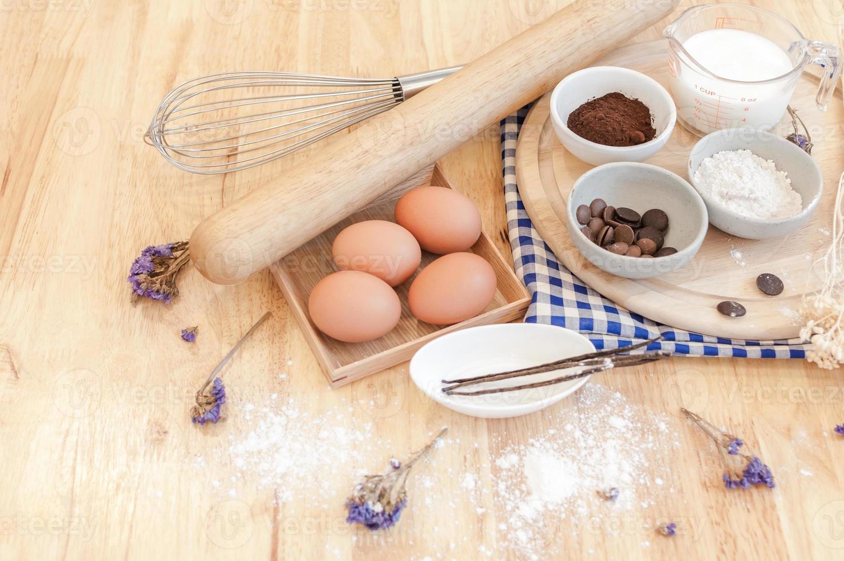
1. Quick one: depth of the wooden box tray near (407, 328)?
(A) 66.5 cm
(B) 36.5 cm
(A) 66.5 cm
2. Quick one: depth of the vanilla bean near (563, 378)?
(A) 61.2 cm
(B) 31.7 cm
(A) 61.2 cm
3. Quick one: depth of the grey ceramic bowl near (640, 200)?
(A) 44.0 cm
(B) 109.3 cm
(C) 69.3 cm
(D) 27.9 cm
(C) 69.3 cm
4. Quick one: depth of the white ceramic bowl near (498, 359)?
(A) 152.7 cm
(B) 99.1 cm
(C) 64.2 cm
(D) 235.5 cm
(C) 64.2 cm
